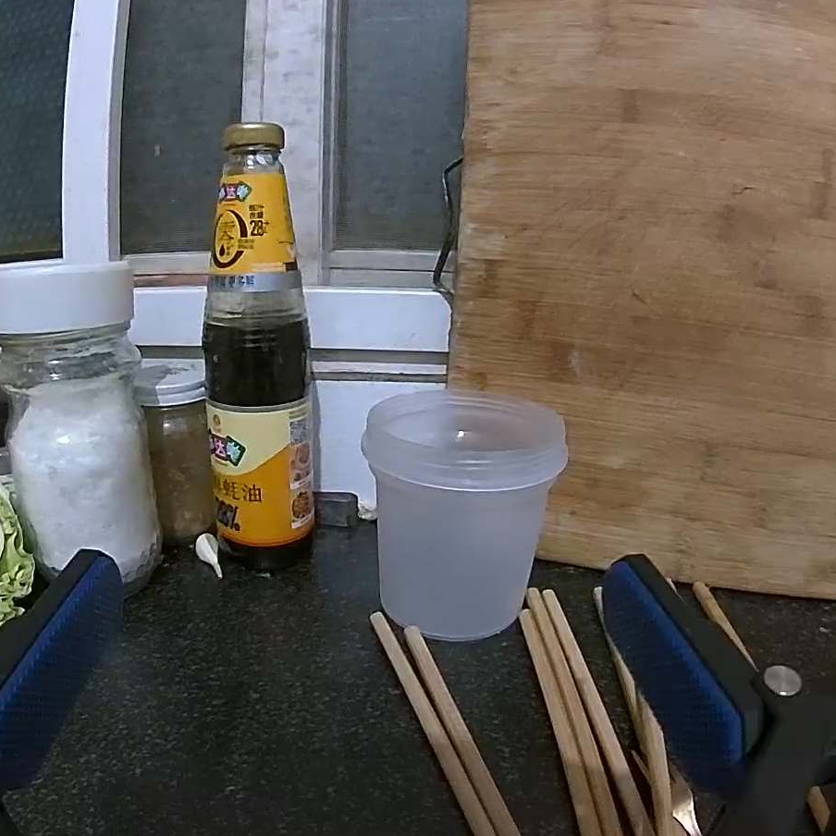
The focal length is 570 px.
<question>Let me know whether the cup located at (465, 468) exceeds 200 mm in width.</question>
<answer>No.</answer>
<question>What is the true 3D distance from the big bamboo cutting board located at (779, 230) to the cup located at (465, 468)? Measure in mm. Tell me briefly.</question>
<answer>Around 218 mm.</answer>
